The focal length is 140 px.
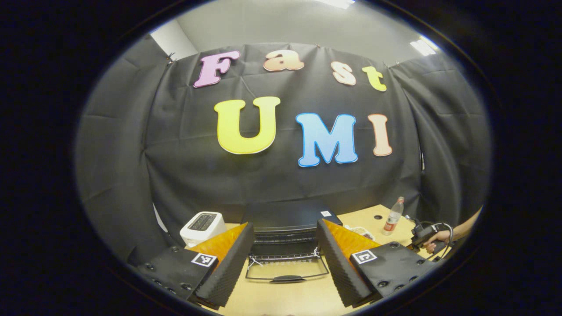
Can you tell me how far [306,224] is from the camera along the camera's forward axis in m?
0.418

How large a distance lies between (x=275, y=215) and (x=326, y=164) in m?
0.410

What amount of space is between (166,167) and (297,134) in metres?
0.790

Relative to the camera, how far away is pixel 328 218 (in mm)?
437

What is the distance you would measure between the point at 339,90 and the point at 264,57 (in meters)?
0.538

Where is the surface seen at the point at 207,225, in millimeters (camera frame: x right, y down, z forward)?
(-292, 290, 447)

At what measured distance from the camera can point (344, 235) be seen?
0.099 m

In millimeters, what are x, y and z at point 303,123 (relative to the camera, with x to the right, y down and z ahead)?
(121, -223, 705)

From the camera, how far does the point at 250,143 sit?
677 millimetres

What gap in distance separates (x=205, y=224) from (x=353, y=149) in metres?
0.863

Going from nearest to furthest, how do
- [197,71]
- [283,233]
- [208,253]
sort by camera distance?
[208,253]
[283,233]
[197,71]

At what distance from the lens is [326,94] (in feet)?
2.305

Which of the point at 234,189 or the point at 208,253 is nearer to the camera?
the point at 208,253

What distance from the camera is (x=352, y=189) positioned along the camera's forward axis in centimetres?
74.8

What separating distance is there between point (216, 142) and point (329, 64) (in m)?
0.909

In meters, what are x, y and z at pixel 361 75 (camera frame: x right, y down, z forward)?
(0.589, -0.704, 0.705)

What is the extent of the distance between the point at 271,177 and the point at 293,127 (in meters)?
0.315

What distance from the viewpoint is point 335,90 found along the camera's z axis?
70.2 centimetres

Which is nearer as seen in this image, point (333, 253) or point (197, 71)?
point (333, 253)

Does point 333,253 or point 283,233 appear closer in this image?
point 333,253

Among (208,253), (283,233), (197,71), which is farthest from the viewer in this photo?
(197,71)

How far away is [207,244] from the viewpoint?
0.282 feet

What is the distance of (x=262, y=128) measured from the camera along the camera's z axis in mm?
678
